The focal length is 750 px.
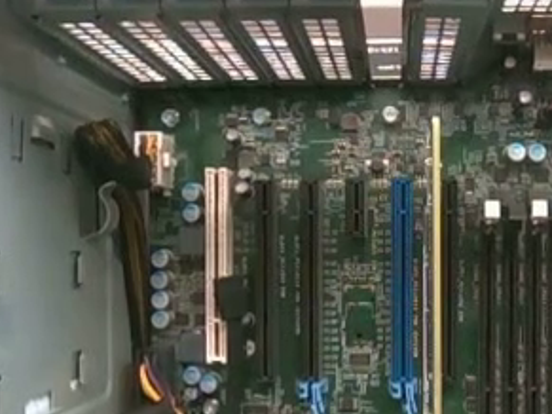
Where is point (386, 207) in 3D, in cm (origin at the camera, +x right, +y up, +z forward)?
(5.0, 0.0, 33.7)

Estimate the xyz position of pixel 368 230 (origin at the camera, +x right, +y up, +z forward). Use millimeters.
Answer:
(43, -11, 338)

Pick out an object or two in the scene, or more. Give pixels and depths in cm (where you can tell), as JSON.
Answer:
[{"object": "ram", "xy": [439, 306]}, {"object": "motherboard", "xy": [353, 333], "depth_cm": 33.6}]

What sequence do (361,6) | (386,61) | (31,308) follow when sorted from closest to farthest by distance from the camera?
(361,6) → (31,308) → (386,61)

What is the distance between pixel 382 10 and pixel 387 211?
0.115 m

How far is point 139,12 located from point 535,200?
0.183 meters

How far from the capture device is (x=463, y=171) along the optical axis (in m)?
0.332

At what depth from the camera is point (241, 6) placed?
243 mm

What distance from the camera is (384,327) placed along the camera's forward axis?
33.4cm

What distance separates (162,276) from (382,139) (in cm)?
11.6

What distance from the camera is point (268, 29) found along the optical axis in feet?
0.860

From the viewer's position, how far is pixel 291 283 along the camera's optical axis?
1.122 ft

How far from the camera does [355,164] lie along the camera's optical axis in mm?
341

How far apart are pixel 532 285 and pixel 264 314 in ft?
0.395

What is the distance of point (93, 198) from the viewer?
31.6 centimetres

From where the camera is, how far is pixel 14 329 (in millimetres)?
251

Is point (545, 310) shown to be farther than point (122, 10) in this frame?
Yes
